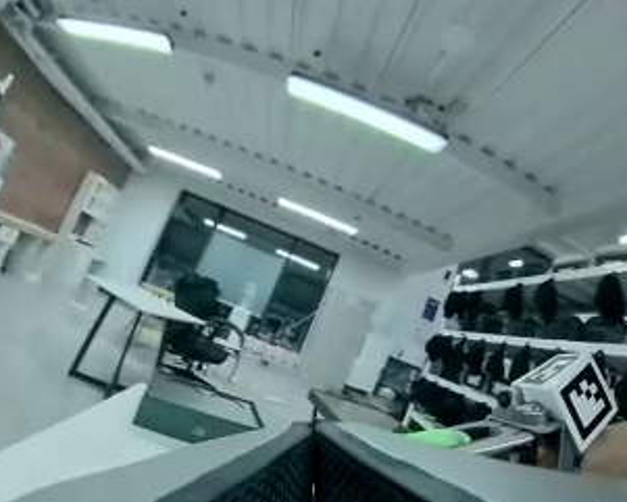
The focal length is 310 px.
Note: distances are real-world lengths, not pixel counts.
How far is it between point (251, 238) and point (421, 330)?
9.849 feet

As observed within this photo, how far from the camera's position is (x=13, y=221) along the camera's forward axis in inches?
115.58

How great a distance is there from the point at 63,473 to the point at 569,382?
0.56 meters

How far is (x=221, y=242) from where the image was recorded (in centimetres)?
474.4

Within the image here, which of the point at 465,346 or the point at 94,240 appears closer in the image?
the point at 465,346

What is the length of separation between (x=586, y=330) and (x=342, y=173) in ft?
10.11

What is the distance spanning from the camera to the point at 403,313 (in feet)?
15.46

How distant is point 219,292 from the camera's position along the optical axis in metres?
4.59

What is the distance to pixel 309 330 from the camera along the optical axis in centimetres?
465.2

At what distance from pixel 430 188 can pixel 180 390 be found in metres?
3.41

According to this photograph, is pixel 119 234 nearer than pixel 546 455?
No

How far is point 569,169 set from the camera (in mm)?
2158

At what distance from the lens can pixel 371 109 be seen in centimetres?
205.4

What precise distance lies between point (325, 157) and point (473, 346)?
260.9 cm

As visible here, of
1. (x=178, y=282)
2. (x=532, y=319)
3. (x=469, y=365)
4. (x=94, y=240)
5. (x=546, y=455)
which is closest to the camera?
(x=546, y=455)

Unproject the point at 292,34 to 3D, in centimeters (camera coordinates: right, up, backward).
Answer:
(-14.9, 162.4, -211.4)

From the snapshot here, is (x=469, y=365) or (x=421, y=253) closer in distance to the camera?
(x=469, y=365)

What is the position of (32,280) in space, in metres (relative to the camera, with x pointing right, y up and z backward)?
(-3.907, -0.365, -3.505)

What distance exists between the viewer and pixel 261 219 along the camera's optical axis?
4.84 metres

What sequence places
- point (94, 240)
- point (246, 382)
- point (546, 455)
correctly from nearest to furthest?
1. point (546, 455)
2. point (246, 382)
3. point (94, 240)

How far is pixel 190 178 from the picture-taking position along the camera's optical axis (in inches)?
190.40

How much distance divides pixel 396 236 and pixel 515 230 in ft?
6.19

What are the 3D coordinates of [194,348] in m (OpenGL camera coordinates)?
(-1.040, -0.856, -2.585)
